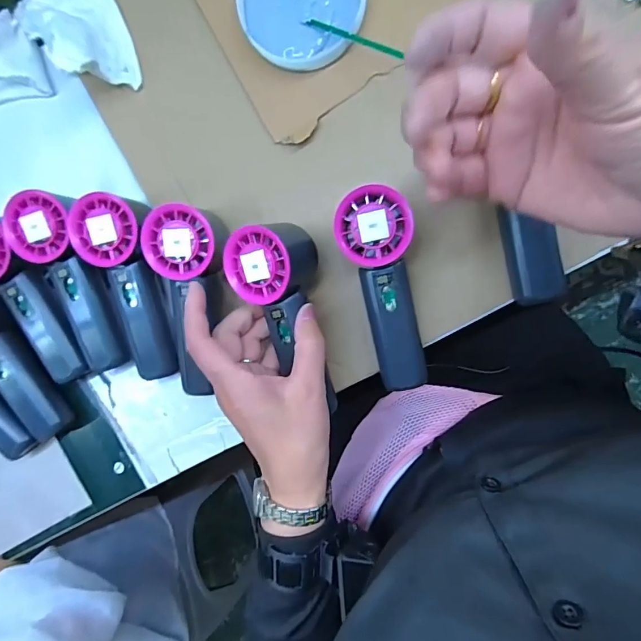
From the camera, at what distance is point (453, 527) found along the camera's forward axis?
225 mm

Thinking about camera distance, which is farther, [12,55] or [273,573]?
[12,55]

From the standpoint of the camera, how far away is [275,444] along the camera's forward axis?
0.986ft

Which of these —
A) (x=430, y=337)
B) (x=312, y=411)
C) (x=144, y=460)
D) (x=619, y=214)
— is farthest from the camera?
(x=144, y=460)

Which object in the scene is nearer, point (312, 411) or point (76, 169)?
point (312, 411)

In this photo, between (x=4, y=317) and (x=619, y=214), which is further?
(x=4, y=317)

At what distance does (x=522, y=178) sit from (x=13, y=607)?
54.4 centimetres

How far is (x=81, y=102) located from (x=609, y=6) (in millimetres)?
439

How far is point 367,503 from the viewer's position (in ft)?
1.281

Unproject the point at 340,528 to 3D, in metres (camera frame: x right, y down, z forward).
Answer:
(0.016, 0.163, 0.331)

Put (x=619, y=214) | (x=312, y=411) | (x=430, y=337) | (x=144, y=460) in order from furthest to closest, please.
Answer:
(x=144, y=460) > (x=430, y=337) > (x=312, y=411) > (x=619, y=214)

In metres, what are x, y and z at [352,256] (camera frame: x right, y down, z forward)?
(0.024, -0.046, 0.324)

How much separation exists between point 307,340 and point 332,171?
17.4 centimetres

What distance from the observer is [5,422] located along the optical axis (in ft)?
1.313

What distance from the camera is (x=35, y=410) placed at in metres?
0.397

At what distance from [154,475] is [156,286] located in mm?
182

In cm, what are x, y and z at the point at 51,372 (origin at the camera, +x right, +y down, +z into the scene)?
(-24.1, 4.9, 39.6)

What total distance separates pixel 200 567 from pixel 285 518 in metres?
0.611

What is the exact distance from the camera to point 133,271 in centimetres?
37.2

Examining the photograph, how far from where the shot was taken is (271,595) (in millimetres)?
321

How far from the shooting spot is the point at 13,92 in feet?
1.361

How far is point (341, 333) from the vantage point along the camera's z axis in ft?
1.270
